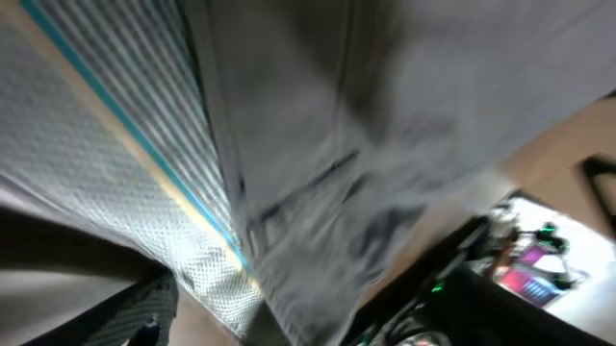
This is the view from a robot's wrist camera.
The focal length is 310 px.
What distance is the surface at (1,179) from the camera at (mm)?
Approx. 51 millimeters
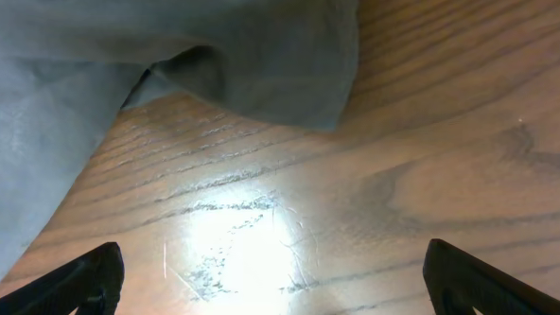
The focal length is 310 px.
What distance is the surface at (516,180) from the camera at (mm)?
Approx. 156 millimeters
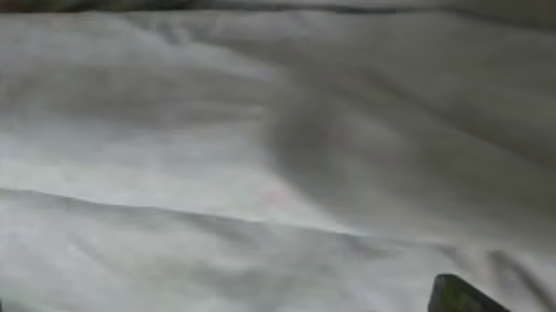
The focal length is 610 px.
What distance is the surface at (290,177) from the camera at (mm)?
Approx. 212 millimeters
